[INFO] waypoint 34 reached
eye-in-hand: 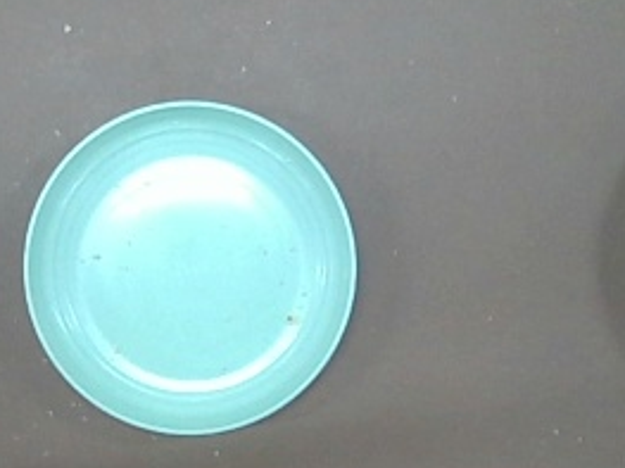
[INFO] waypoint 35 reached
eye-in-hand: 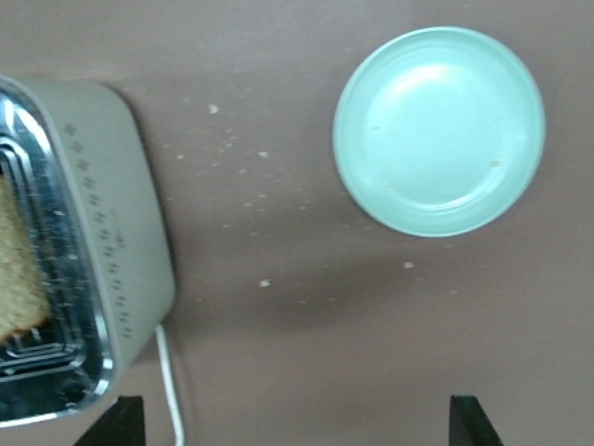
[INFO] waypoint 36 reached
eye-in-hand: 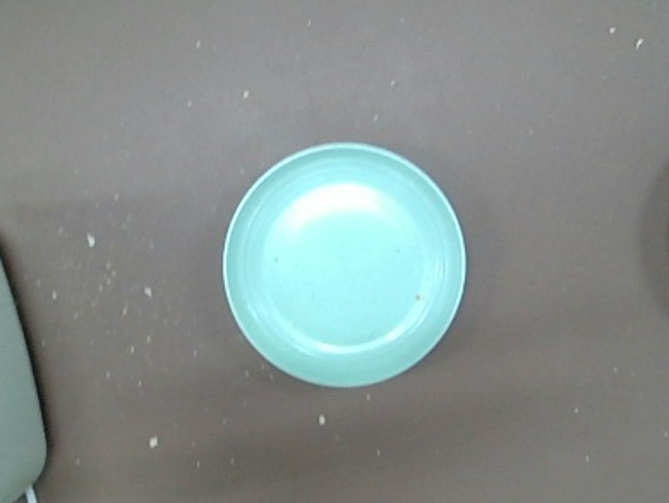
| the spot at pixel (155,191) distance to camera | 22.1 inches |
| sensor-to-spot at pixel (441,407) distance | 22.7 inches |
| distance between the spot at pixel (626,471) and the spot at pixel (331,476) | 10.3 inches |
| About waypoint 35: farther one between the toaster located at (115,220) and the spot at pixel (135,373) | the spot at pixel (135,373) |
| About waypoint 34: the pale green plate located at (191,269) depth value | 22.2 inches |
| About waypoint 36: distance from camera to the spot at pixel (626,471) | 22.8 inches |
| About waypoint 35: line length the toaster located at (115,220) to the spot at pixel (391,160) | 10.3 inches |
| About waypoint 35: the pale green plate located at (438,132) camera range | 19.7 inches |
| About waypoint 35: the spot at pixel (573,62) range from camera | 19.0 inches |
